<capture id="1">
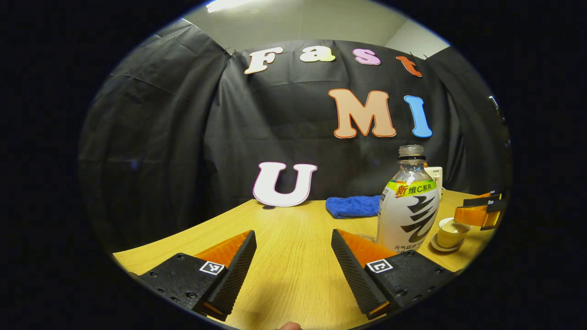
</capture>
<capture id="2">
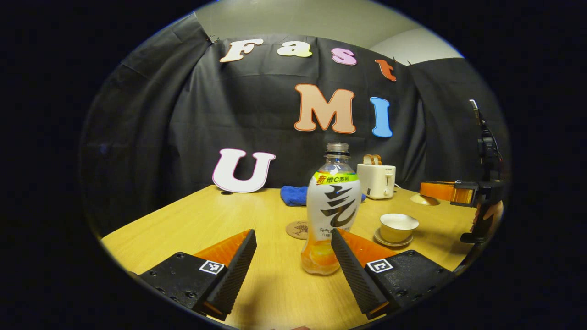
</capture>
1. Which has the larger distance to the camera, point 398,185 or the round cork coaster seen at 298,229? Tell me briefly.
Farther: point 398,185
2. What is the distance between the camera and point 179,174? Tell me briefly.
About 60.8 cm.
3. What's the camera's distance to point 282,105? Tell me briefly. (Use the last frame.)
Roughly 73.0 cm.
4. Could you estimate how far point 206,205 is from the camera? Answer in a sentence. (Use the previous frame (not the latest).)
Point 206,205 sits about 68.3 cm away.
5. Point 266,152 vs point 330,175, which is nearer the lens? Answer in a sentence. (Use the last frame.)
Point 330,175 is nearer.
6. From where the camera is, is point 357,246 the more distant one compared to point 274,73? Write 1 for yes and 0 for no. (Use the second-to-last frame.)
0
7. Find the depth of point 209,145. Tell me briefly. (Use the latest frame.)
68.7 cm or so.
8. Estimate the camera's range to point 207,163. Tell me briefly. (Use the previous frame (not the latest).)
Approximately 67.6 cm.
